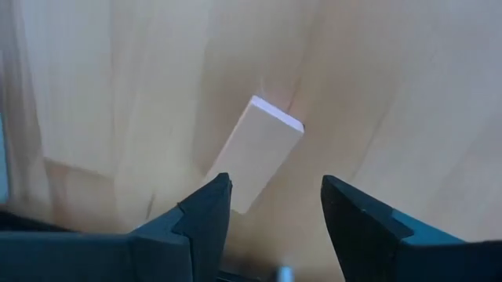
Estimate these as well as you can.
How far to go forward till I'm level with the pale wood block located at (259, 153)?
Approximately 3.0 centimetres.
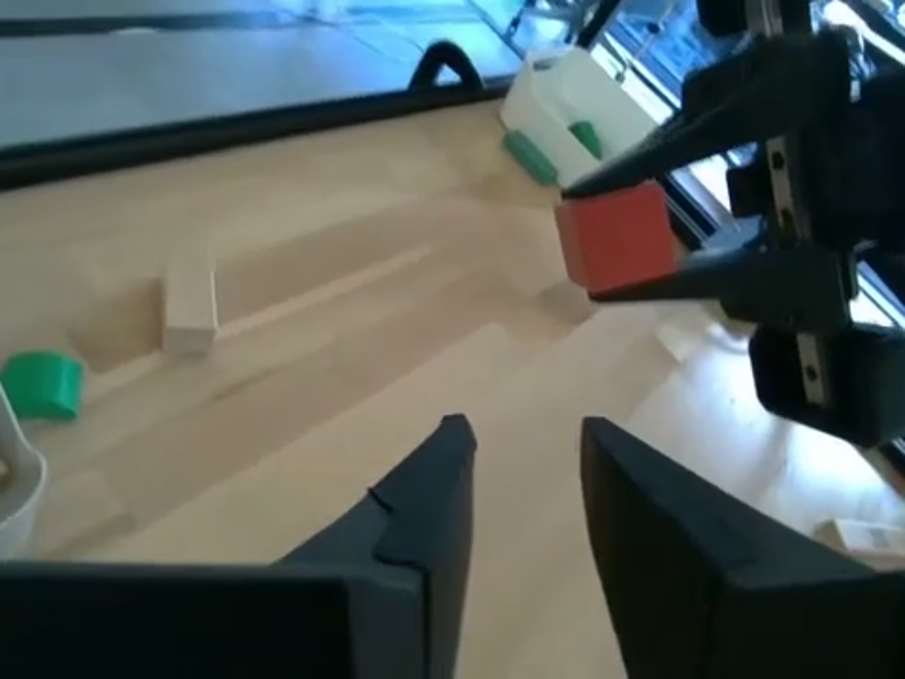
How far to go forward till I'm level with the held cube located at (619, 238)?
Approximately 10.2 centimetres.
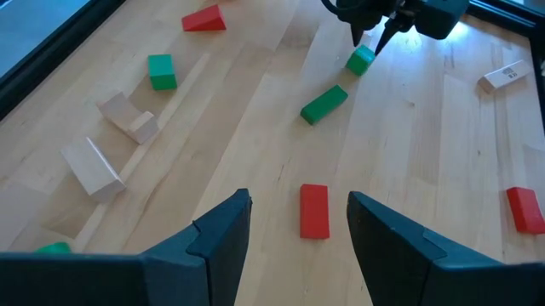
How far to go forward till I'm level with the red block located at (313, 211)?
Approximately 18.2 centimetres.
